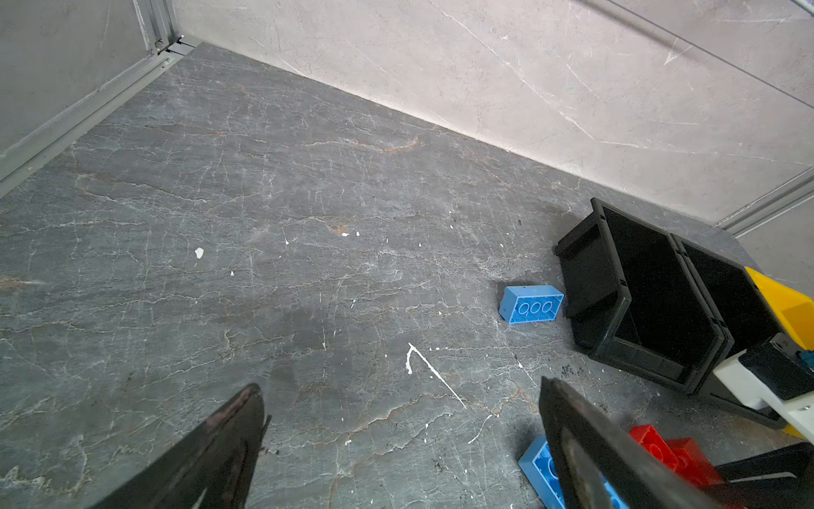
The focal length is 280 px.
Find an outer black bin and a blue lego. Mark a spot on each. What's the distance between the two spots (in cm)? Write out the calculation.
Outer black bin: pixel (640, 313), depth ≈ 36.8 cm
Blue lego: pixel (530, 303), depth ≈ 30.2 cm
Offset across the image ≈ 17.4 cm
Depth offset = 36.8 − 30.2 = 6.6 cm
Total distance = √(offset across the image² + depth offset²) = √(17.4² + 6.6²) = 18.6 cm
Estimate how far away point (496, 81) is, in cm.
47.7
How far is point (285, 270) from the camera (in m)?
0.265
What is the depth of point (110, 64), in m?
0.384
